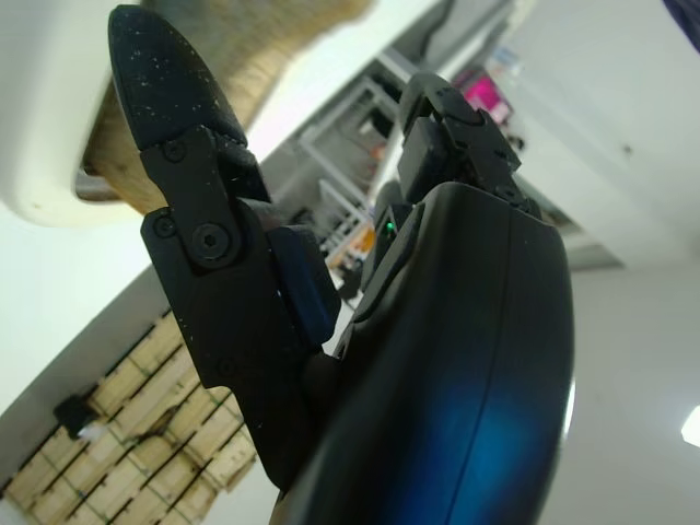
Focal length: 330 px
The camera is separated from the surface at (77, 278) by 45.1 cm.
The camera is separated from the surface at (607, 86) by 190.7 cm.
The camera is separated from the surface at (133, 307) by 312.4 cm.
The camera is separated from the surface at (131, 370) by 293.9 cm.
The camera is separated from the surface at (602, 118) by 208.1 cm.
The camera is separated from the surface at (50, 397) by 262.8 cm.
